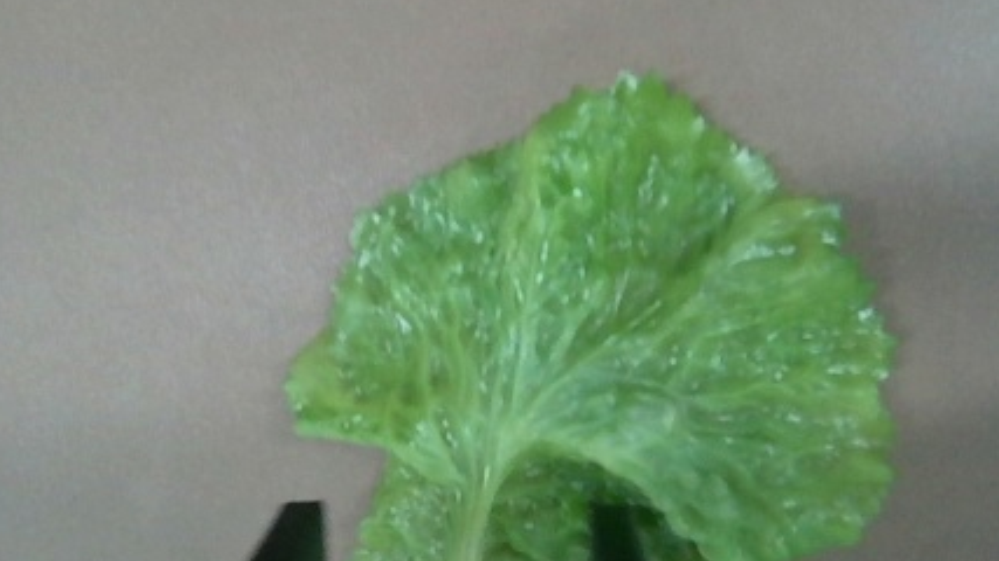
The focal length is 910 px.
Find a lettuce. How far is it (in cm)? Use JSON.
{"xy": [609, 351], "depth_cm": 19.2}
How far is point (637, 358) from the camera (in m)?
0.19
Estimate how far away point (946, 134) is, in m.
0.20
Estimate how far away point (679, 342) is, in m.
0.19
